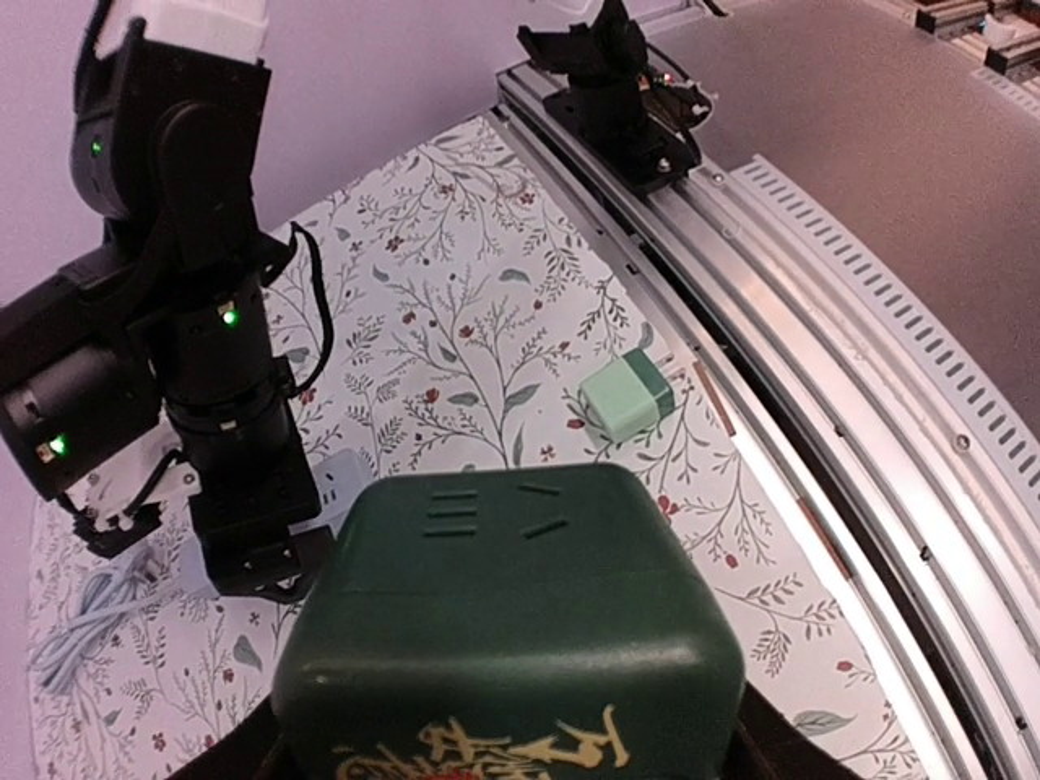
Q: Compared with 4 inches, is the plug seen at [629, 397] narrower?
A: Yes
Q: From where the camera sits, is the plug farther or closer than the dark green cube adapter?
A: Farther
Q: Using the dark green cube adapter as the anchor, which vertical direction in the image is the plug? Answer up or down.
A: Up
